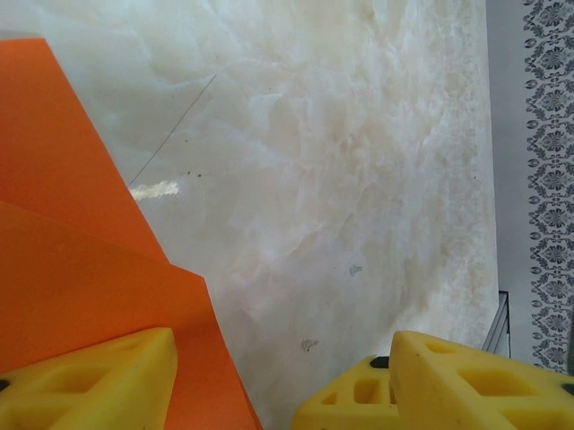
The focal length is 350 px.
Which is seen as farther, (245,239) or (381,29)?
(381,29)

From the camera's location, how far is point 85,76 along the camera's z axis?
0.089 metres

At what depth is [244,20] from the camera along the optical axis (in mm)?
132

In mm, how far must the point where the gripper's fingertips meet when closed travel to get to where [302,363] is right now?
74

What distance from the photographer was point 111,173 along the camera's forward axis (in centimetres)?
9.0

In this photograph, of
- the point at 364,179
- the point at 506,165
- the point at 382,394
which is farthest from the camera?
the point at 506,165

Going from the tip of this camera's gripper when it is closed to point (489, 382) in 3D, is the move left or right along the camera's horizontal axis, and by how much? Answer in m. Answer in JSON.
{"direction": "right", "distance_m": 0.041}

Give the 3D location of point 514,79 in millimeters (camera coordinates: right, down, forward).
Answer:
(353, -211, 529)

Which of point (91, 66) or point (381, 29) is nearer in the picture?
point (91, 66)

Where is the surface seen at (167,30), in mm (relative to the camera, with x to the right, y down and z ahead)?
(-35, -57, 107)

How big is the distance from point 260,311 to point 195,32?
102mm

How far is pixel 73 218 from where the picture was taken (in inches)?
3.23

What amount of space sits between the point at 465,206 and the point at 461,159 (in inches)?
2.11

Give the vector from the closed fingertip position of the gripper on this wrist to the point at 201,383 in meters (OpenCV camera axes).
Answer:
(-0.025, 0.016, 0.012)

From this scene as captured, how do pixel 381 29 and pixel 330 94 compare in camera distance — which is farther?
pixel 381 29

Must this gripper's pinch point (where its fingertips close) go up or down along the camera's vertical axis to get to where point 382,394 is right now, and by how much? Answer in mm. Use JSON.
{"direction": "down", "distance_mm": 29}

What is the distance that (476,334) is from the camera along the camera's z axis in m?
0.432

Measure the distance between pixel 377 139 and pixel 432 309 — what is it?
6.64 inches

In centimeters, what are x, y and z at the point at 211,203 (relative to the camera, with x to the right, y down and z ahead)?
(-2.4, -0.5, 12.0)

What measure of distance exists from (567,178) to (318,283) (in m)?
0.558

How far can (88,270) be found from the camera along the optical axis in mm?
77

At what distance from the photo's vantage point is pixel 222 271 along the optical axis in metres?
0.124

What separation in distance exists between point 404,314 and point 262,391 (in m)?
0.149

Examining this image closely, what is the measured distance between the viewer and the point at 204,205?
4.65 inches

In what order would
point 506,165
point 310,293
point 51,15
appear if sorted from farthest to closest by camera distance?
point 506,165 → point 310,293 → point 51,15

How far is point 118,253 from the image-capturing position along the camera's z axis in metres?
0.083

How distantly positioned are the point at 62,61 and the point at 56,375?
7.1cm
